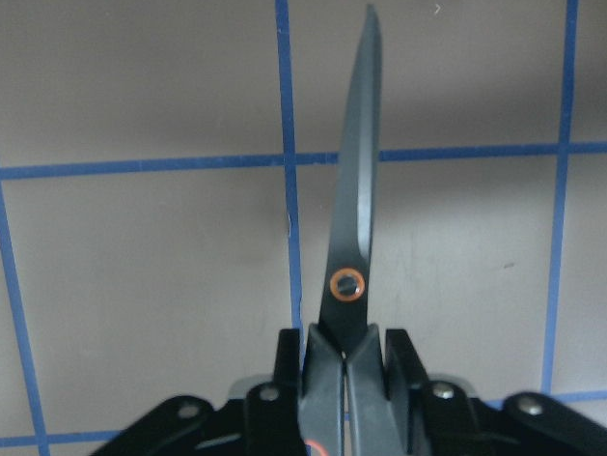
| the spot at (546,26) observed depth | 14.6 in |
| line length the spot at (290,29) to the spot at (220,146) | 4.3 in |
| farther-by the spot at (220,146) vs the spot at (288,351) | 9.0 in |
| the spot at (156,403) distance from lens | 15.9 in |
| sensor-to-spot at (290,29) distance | 14.2 in |
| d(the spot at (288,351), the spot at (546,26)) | 14.7 in |
